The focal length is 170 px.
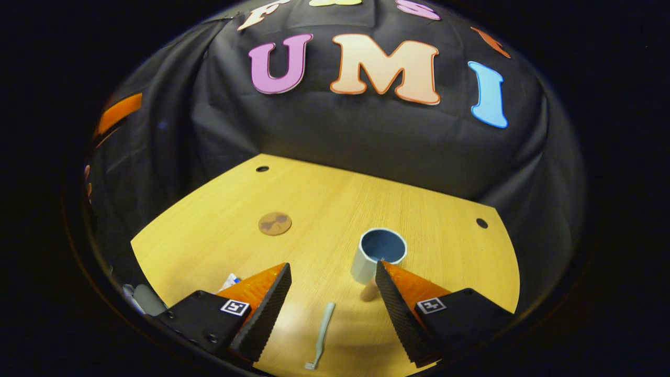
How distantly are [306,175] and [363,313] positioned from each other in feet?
1.749

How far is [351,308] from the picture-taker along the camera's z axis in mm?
222

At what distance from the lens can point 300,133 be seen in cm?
61.2

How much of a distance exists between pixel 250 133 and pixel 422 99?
70.6cm

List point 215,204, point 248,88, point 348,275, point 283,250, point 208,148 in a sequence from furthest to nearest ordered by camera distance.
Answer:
point 208,148 → point 248,88 → point 215,204 → point 283,250 → point 348,275

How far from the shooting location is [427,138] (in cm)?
47.5

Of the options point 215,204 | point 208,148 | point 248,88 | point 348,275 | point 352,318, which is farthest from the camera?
point 208,148

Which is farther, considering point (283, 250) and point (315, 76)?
point (315, 76)

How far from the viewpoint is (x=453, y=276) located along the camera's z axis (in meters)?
0.263

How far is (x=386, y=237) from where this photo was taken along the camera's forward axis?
0.905ft

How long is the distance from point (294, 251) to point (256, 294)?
257 millimetres

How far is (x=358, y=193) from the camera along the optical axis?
53.5 cm

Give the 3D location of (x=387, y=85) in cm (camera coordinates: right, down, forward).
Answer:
(16.4, -38.6, 41.1)

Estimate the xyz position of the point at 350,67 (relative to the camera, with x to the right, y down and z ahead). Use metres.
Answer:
(0.047, -0.462, 0.396)

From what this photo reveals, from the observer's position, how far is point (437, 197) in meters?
0.537

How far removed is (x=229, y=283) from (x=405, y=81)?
2.459ft

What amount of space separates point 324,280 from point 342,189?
34.5 cm

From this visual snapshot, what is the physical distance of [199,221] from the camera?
35.7cm

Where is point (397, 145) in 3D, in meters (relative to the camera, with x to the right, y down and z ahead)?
(0.212, -0.184, 0.531)

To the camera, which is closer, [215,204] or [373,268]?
[373,268]

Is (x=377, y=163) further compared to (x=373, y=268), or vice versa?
(x=377, y=163)

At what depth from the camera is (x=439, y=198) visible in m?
0.531

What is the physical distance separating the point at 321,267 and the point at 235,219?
27.3cm
